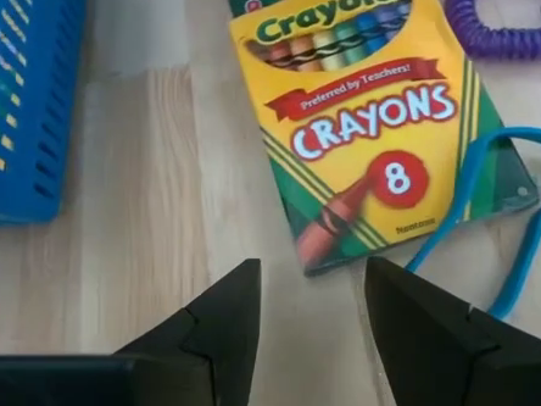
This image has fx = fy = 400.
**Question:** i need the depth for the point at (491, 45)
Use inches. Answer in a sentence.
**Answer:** The point at (491, 45) sits about 5.2 inches away.

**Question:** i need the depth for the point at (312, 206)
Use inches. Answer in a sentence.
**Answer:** The point at (312, 206) sits about 4.7 inches away.

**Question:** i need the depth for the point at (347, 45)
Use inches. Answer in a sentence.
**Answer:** The point at (347, 45) sits about 5.2 inches away.

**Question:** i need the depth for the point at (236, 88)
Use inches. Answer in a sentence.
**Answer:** The point at (236, 88) sits about 5.8 inches away.

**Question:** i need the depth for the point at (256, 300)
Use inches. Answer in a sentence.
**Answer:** The point at (256, 300) sits about 3.6 inches away.

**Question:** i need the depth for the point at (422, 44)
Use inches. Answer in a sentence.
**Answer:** The point at (422, 44) sits about 5.0 inches away.

